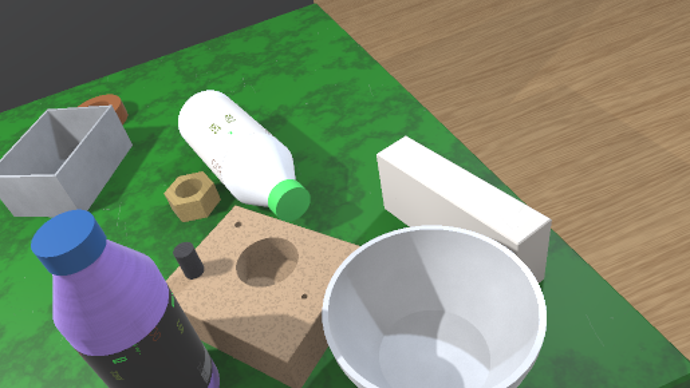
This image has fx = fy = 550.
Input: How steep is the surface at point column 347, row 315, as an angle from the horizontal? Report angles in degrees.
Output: 68
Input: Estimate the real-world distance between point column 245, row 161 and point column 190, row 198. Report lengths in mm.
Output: 66
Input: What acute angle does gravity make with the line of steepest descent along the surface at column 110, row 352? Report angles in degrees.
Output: 0
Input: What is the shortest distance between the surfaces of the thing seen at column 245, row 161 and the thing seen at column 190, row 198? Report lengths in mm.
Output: 6
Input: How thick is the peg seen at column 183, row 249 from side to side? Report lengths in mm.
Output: 14
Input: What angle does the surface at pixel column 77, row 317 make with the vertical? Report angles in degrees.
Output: 27
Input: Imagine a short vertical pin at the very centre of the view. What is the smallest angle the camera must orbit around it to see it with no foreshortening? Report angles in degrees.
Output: 42
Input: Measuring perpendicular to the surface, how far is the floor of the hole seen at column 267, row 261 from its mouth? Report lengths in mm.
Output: 23
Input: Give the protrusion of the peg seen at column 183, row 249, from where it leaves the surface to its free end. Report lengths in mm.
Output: 23
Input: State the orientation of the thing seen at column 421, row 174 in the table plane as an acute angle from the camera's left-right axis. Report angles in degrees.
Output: 52
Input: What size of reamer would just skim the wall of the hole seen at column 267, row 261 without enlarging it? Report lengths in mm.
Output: 44
